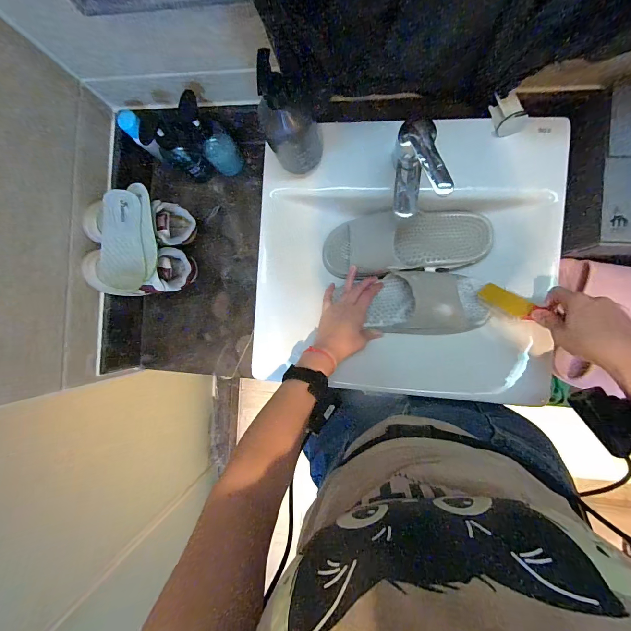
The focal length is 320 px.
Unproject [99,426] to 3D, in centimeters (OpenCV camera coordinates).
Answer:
(-49.3, 25.3, 73.0)

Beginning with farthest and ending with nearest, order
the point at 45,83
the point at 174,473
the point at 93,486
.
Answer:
the point at 174,473
the point at 93,486
the point at 45,83

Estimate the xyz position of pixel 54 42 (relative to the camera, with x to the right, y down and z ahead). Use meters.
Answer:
(-0.377, -0.395, 0.462)

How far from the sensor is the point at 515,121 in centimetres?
46.1

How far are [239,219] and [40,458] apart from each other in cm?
58.5

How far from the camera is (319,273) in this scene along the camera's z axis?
577 millimetres

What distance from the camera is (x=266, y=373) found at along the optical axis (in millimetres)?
542

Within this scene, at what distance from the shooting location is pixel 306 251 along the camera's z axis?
56.7cm

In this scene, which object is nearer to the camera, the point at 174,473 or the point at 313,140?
the point at 313,140

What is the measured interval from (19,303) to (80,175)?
9.18 inches

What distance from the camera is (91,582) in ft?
2.45

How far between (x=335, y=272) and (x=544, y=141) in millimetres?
362

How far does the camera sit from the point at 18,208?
46.6 cm

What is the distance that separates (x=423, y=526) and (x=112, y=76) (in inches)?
28.83

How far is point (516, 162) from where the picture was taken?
1.557ft

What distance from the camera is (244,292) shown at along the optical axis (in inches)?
26.80

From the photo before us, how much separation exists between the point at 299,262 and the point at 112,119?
0.43 meters

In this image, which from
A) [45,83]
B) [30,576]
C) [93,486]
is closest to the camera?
[45,83]

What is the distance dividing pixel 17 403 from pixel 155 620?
44.3cm

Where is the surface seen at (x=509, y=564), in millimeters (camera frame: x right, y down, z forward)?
(104, 133, 171)

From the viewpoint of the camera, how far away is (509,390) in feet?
1.48

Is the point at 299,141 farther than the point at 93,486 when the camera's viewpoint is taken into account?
No

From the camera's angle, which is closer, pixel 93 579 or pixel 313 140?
pixel 313 140
